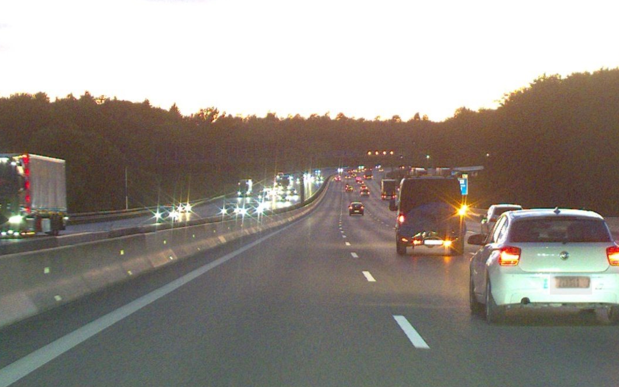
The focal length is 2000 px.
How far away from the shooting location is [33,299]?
25.1 metres

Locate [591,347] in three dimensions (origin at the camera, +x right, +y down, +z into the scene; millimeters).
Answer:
(2929, 1589, 20792)

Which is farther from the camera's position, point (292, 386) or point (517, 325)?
point (517, 325)

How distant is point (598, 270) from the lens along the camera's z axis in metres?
23.1

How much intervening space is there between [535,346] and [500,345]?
515 millimetres

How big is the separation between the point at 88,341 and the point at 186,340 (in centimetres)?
107

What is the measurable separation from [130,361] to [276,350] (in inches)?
85.0

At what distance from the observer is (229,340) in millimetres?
21562

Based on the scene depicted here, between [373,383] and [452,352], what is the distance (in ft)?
10.5

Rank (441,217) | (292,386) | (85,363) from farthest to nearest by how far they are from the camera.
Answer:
(441,217)
(85,363)
(292,386)

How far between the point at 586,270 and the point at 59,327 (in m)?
6.16

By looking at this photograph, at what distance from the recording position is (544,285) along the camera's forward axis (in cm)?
2305

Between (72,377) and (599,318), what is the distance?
26.5 feet

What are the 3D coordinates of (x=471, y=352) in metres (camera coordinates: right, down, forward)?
(1.63, 1.59, 20.17)

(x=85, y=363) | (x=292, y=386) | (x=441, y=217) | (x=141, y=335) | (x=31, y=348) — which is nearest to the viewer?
(x=292, y=386)

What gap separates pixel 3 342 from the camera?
68.5 feet

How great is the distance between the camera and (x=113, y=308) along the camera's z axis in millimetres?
27912

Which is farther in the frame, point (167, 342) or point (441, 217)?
point (441, 217)

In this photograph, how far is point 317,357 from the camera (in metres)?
19.4

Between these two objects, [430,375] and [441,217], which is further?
[441,217]

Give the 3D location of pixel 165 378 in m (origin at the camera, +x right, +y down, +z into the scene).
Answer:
(-1.22, 1.56, 17.02)

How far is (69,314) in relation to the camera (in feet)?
85.9

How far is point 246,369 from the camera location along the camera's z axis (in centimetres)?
1797
